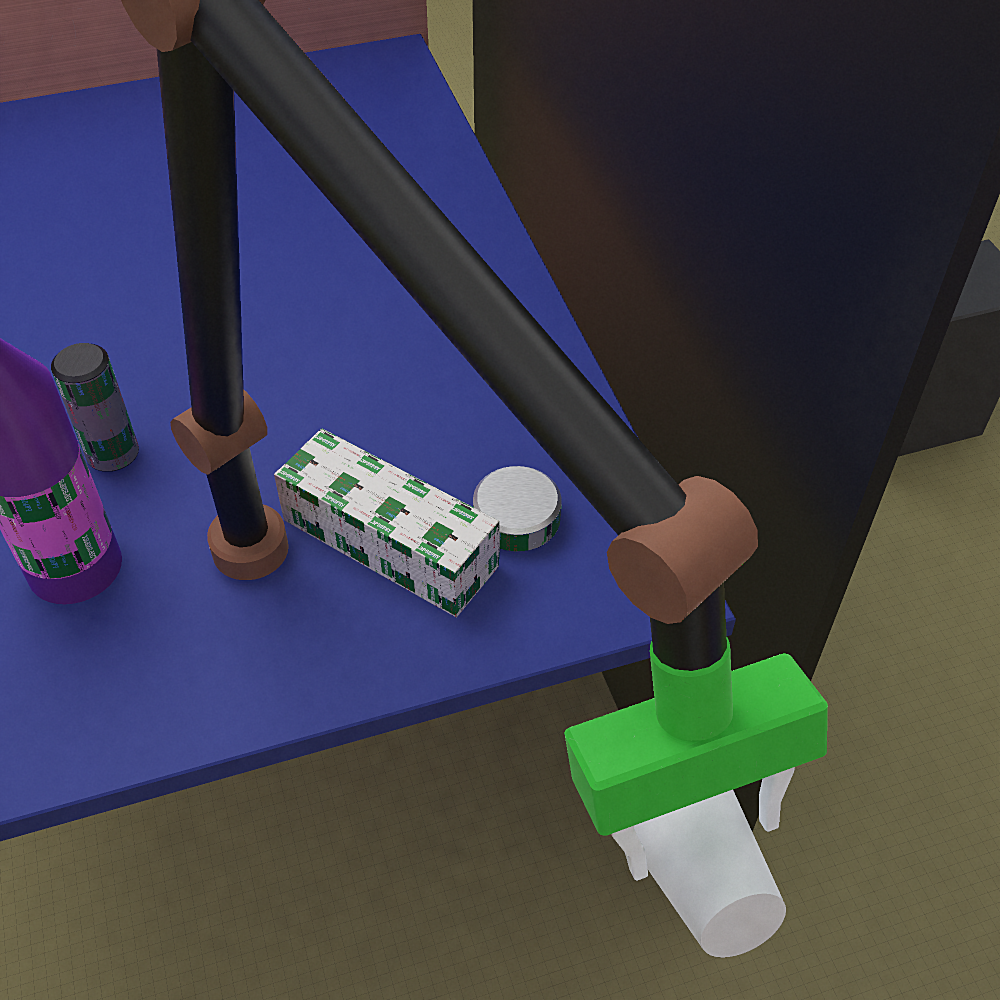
The box located at <389, 521> has a depth from the camera of 1089 mm.
The cup located at <714, 874> appears at a camera distance of 753 mm.
Looking at the spot at pixel <112, 373> and the spot at pixel <401, 764>, the camera sits closer to the spot at pixel <112, 373>.
Along the camera's viewing axis, the can located at <95, 406> is 1144 mm out.
The estimated depth of the spot at pixel <248, 357> from the camera is 1325 mm.
Of the spot at pixel <397, 526> and the spot at pixel <117, 354>, the one sitting further away is the spot at pixel <117, 354>.
The z-distance from the camera to the spot at pixel <316, 519> is 1137 mm.
